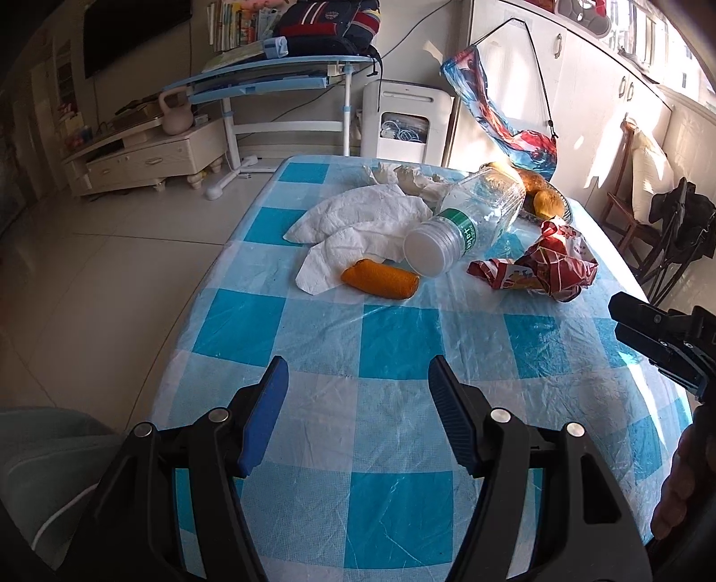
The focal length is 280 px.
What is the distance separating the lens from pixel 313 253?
20.5 cm

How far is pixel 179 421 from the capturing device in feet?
0.406

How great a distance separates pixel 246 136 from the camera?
49.26 inches

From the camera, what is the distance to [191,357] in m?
0.153

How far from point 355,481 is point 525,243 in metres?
0.269

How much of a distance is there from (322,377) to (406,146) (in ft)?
3.651

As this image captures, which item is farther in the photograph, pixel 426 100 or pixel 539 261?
pixel 426 100

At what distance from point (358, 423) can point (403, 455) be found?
30mm

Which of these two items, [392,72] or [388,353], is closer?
[388,353]

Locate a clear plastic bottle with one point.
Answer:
[466, 224]

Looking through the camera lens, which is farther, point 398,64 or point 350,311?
point 398,64

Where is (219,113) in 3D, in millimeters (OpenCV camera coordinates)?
(-705, -912, 1086)

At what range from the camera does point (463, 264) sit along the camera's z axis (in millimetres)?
224

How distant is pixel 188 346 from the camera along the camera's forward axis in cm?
15.7

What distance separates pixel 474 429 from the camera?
70 mm

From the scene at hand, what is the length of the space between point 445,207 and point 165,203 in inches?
54.99

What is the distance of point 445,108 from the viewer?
86.8cm

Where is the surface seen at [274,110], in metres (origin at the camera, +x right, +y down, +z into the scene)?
(-0.417, -0.914, 1.144)

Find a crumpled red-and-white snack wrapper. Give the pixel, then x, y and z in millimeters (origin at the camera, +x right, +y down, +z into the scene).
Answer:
(537,267), at (129, -16, 165)
